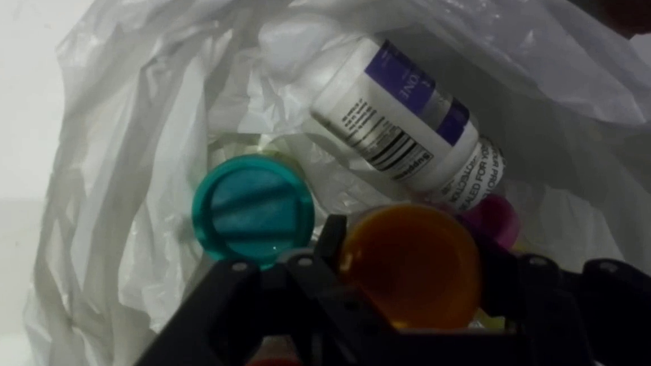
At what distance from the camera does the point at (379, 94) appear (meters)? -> Looks like 0.161 metres.
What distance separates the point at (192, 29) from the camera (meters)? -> 0.131 metres.
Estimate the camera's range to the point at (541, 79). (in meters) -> It's 0.143 metres away.
